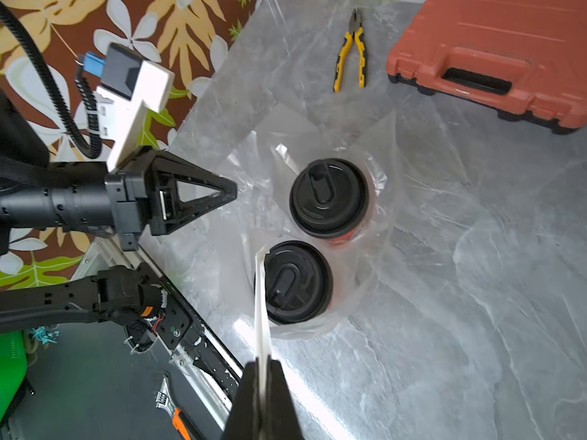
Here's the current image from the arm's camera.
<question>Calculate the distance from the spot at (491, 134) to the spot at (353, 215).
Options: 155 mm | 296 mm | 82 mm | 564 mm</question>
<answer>296 mm</answer>
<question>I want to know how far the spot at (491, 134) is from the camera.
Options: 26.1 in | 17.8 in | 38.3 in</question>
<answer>17.8 in</answer>
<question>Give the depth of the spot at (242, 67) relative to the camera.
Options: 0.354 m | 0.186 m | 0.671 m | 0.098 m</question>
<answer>0.671 m</answer>
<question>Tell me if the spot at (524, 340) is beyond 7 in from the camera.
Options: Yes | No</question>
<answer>Yes</answer>
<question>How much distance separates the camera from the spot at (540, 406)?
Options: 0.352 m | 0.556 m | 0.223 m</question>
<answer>0.352 m</answer>
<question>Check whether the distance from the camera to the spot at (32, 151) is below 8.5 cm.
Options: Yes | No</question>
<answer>No</answer>
